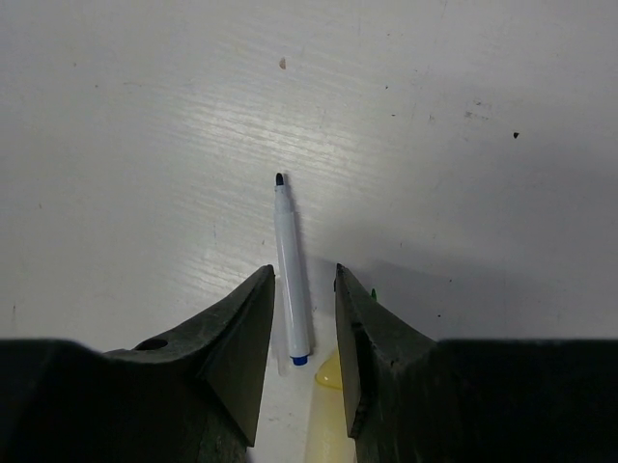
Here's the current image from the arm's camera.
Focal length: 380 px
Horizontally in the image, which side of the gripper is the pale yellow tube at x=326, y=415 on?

right

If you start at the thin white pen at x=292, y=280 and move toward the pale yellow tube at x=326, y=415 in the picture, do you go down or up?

down

